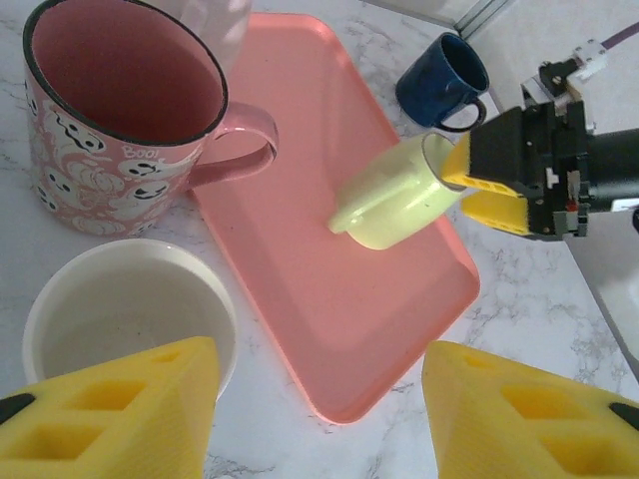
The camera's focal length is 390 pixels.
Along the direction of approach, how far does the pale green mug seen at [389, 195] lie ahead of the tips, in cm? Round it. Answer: Approximately 23 centimeters
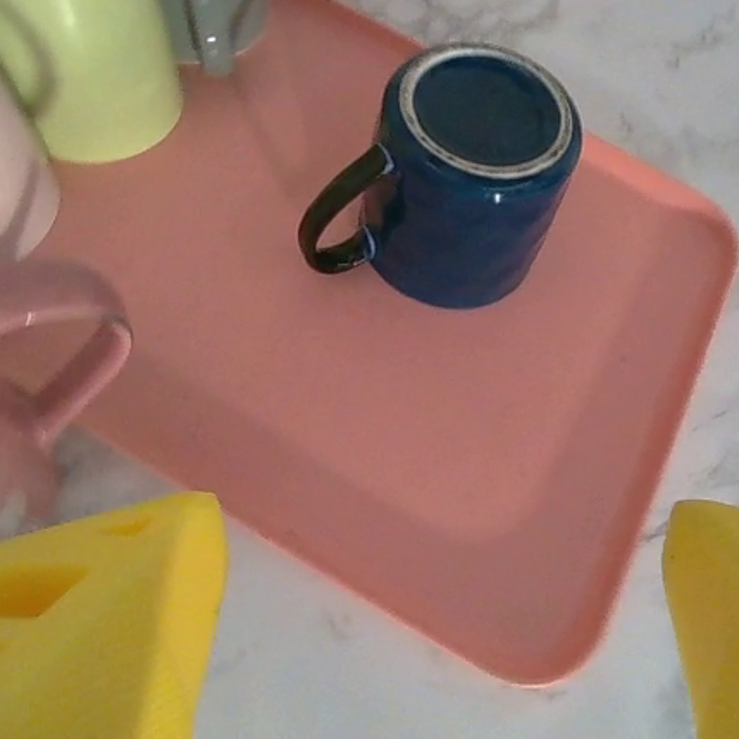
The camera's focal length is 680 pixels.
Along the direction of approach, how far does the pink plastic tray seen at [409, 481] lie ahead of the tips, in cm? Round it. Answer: Approximately 14 centimeters
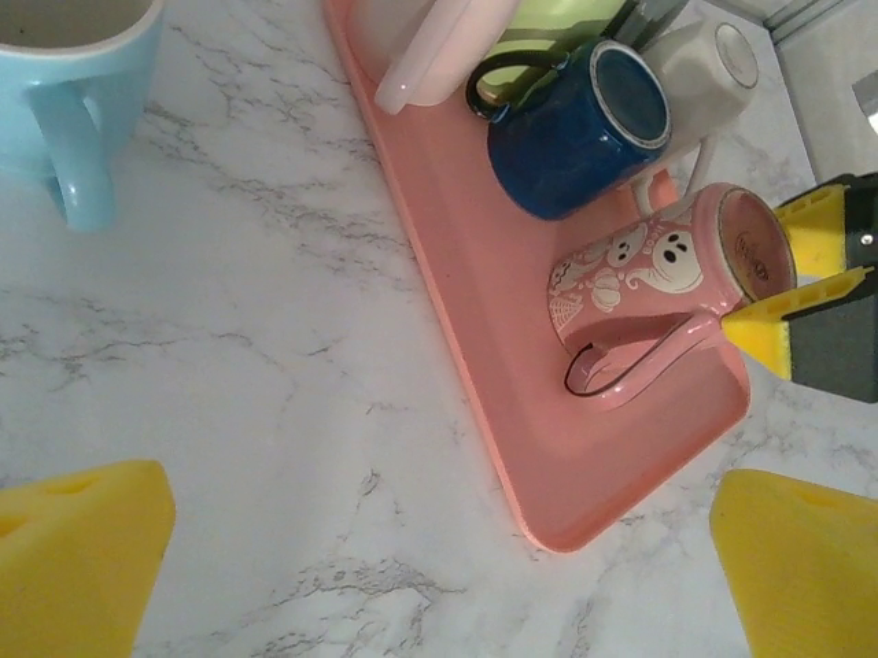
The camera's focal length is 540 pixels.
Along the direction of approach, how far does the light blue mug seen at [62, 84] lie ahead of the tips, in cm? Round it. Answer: Approximately 9 centimeters
